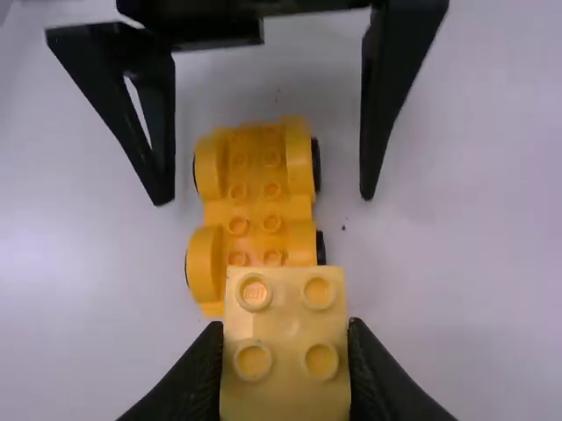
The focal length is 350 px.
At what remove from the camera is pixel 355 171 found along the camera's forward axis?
0.18 meters

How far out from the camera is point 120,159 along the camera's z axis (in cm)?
20.9

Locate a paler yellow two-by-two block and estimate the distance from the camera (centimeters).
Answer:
(285, 346), 8.6 centimeters

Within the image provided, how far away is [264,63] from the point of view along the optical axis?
217 millimetres

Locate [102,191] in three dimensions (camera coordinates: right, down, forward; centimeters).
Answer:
(-10.7, -1.4, 20.3)

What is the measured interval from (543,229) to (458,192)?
0.04 meters

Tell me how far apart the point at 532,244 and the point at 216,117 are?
179mm

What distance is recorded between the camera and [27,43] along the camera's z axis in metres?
0.26

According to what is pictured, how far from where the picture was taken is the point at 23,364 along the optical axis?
174 mm

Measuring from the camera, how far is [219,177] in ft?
0.52

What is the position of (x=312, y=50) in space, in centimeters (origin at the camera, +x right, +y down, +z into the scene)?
(1.9, -10.3, 21.5)

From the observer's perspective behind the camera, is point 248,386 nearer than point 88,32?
Yes

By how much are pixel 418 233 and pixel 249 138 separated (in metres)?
0.09

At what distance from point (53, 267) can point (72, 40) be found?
12.7 centimetres

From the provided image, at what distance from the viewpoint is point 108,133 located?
217 millimetres

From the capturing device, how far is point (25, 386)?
170mm

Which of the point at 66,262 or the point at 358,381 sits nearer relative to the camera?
the point at 358,381

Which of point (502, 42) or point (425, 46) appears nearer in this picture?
point (425, 46)
